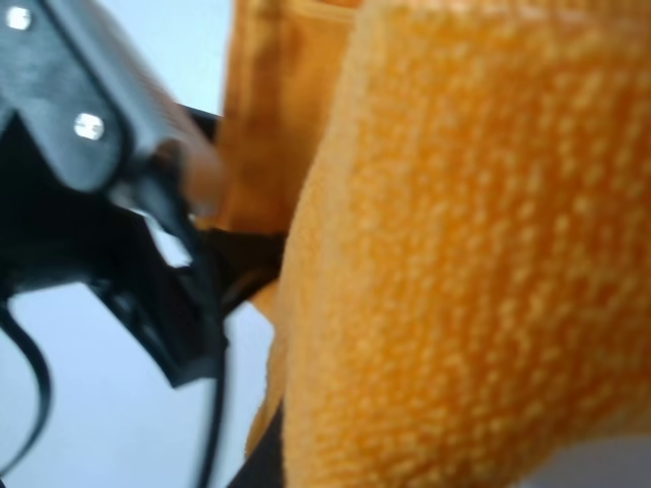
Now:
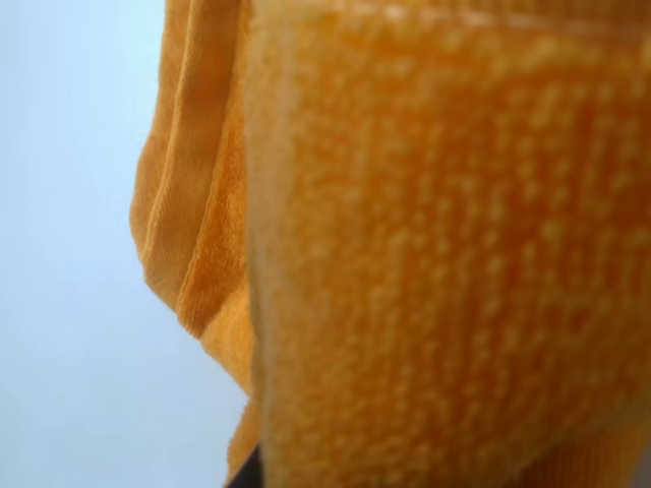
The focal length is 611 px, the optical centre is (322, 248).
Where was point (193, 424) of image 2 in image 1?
[241, 381]
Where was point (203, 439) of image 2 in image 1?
[251, 391]
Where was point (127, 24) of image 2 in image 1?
[180, 80]
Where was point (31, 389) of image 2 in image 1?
[83, 393]
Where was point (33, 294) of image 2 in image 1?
[87, 308]
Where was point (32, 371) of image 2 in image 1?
[85, 376]
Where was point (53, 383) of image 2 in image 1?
[107, 382]
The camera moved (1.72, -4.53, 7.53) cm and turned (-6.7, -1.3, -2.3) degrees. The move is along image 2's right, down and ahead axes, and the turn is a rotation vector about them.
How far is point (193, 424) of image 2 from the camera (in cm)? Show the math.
Same point in image 1: (241, 381)
Lens distortion: small
Corrected for the turn = (241, 381) rotated by (6.7, 1.3, 2.3) degrees = (253, 304)
Parallax in y = 304 − 424 = -120 px
Pixels from centre = 304 − 248 = 56 px
Depth = (focal length × move down − pixels from centre × move ahead) / parallax = (611 × (-4.53) − 56 × 7.53) / (-120) = (-2767.83 − 421.68) / (-120) = -3189.51 / (-120) = 26.6 cm
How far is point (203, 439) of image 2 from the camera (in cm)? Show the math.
Same point in image 1: (251, 391)
Lens distortion: small
Corrected for the turn = (251, 391) rotated by (6.7, 1.3, 2.3) degrees = (262, 314)
Parallax in y = 314 − 439 = -125 px
Pixels from centre = 314 − 248 = 66 px
Depth = (focal length × move down − pixels from centre × move ahead) / parallax = (611 × (-4.53) − 66 × 7.53) / (-125) = (-2767.83 − 496.98) / (-125) = -3264.81 / (-125) = 26.1 cm
